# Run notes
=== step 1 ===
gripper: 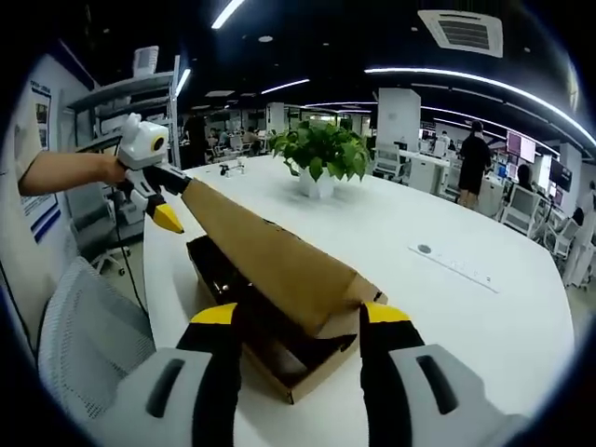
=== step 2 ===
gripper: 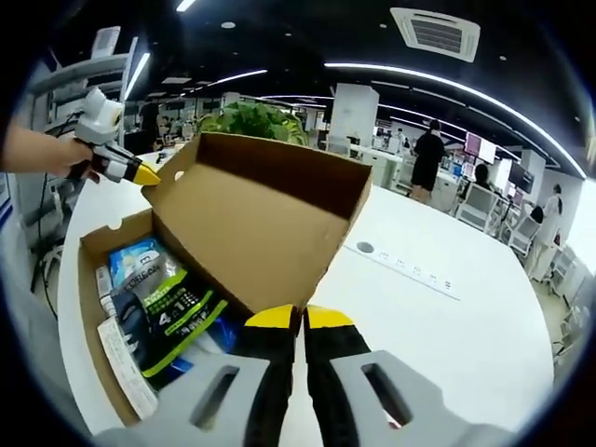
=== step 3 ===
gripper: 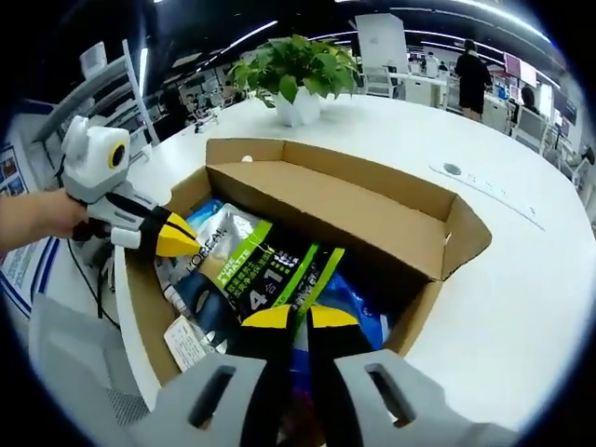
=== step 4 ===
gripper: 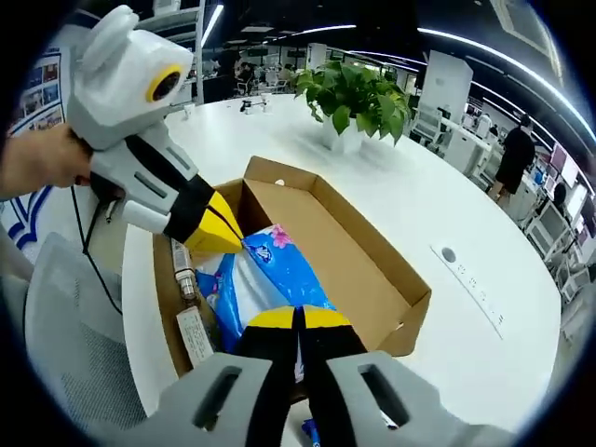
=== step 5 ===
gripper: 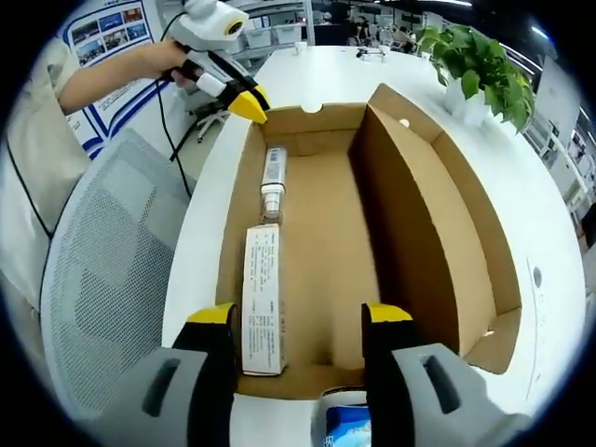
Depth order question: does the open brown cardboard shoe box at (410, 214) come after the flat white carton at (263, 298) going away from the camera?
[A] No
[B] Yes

[B] Yes

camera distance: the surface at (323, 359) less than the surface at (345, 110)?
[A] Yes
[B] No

[A] Yes

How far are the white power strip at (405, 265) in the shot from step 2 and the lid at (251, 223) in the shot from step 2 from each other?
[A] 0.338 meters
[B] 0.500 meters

[A] 0.338 meters

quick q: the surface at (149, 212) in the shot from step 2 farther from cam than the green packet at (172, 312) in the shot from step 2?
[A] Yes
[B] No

[A] Yes

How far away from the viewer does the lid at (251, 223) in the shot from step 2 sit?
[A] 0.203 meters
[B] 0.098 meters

[A] 0.203 meters

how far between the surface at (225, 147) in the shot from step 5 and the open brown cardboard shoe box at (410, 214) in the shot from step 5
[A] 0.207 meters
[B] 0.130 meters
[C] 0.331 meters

[C] 0.331 meters

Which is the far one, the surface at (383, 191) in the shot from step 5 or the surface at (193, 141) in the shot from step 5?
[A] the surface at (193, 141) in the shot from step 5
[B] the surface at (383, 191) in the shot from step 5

[A] the surface at (193, 141) in the shot from step 5

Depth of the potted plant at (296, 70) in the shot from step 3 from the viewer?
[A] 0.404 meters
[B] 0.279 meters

[A] 0.404 meters

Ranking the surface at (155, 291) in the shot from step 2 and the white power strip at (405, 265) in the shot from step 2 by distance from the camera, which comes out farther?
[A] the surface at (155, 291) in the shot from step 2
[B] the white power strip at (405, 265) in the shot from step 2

[B] the white power strip at (405, 265) in the shot from step 2

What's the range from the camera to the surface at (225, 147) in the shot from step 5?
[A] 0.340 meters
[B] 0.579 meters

[A] 0.340 meters

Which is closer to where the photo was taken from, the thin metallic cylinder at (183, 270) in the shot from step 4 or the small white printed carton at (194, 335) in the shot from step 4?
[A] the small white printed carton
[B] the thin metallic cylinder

[A] the small white printed carton

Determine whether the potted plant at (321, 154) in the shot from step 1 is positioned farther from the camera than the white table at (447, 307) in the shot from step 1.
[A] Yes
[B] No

[A] Yes

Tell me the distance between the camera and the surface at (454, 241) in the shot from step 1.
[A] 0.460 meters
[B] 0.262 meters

[A] 0.460 meters

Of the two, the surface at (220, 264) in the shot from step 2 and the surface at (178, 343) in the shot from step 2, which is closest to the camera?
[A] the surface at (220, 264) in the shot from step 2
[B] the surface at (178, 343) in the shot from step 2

[B] the surface at (178, 343) in the shot from step 2

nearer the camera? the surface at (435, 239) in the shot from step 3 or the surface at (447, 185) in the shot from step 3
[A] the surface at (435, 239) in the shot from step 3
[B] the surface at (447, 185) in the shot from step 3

[A] the surface at (435, 239) in the shot from step 3

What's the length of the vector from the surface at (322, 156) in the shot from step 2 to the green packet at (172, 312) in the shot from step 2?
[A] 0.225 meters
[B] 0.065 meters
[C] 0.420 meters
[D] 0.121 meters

[A] 0.225 meters

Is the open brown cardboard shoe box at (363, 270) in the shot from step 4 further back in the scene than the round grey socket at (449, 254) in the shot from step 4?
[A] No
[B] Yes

[A] No

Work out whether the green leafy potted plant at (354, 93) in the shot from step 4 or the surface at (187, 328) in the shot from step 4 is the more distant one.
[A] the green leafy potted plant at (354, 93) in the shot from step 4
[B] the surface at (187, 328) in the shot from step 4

[A] the green leafy potted plant at (354, 93) in the shot from step 4

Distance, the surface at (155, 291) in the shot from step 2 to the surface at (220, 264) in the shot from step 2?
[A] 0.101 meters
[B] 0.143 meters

[A] 0.101 meters

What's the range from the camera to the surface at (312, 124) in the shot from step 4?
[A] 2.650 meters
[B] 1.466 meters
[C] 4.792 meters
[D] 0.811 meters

[D] 0.811 meters

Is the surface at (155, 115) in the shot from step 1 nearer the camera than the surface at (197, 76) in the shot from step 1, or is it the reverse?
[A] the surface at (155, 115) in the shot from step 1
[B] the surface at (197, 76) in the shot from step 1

[A] the surface at (155, 115) in the shot from step 1

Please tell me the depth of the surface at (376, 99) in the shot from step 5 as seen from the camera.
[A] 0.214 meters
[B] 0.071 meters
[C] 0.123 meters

[A] 0.214 meters

